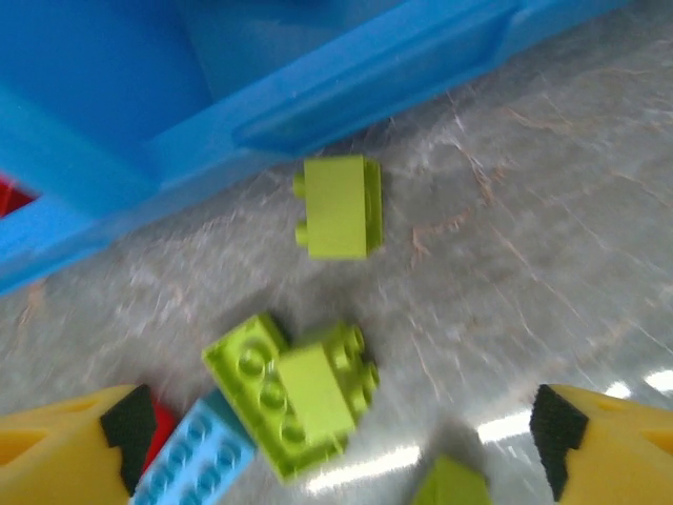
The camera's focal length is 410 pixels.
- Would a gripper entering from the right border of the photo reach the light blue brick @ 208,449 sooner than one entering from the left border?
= no
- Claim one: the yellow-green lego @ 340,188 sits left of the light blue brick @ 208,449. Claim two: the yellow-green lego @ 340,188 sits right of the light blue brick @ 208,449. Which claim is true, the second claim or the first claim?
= the second claim
